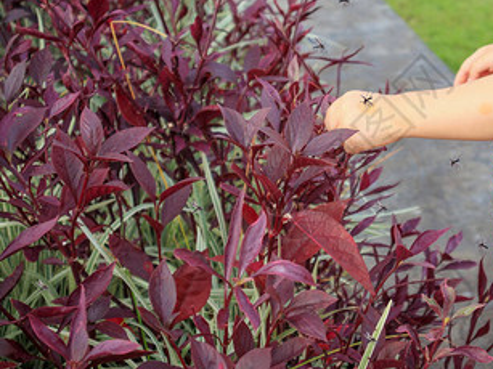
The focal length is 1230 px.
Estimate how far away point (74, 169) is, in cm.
105.2
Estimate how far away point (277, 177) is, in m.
1.039
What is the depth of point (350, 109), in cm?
124.5
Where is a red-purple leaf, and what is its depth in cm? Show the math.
Position in the image: (233, 236)
Endpoints: (227, 278), (243, 193)
Size in the image = sqrt((243 - 227)^2 + (278 - 193)^2) = 86 px
Real size: about 6.8 cm
Depth = focal length * real size / size in the image = 1230 * 6.8 / 86 = 97.3 cm
